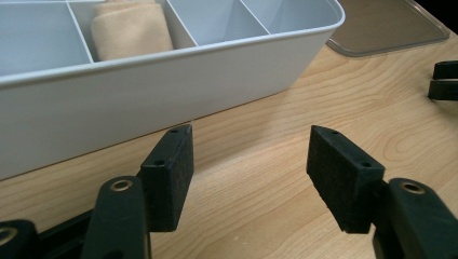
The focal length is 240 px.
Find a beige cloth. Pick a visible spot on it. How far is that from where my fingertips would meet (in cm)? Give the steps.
Where the fingertips would meet: pixel (249, 145), depth ≈ 11.4 cm
Beige cloth: pixel (129, 24), depth ≈ 14.3 cm
Forward = object depth − fingertip depth = 14.3 − 11.4 = 2.9 cm
Right of the fingertips ≈ -7.1 cm
Down from the fingertips ≈ -7.3 cm
Total distance = √(forward² + right² + down²) = √(2.9² + (-7.1)² + (-7.3)²) = 10.6 cm
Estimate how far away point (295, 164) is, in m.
0.189
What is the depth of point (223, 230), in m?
0.148
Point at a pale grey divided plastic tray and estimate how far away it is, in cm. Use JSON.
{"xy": [81, 104], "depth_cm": 10.7}
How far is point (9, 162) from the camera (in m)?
0.118
